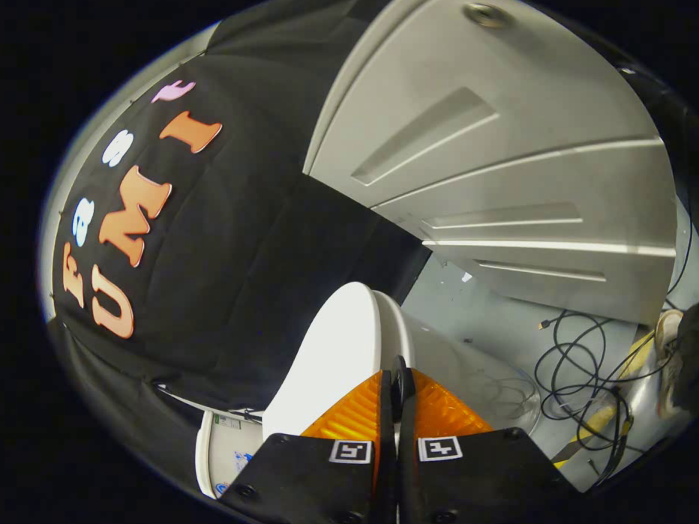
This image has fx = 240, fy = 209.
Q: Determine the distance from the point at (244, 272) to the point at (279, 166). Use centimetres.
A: about 53.1 centimeters
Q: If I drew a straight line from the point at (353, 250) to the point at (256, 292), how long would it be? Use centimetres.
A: about 48.5 centimeters
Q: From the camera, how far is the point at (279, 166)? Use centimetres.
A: about 92.7 centimeters
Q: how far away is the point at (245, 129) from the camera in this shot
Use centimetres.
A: about 84.1 centimeters
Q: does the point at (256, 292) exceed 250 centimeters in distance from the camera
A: nope
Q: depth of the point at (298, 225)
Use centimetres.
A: about 100.3 centimeters
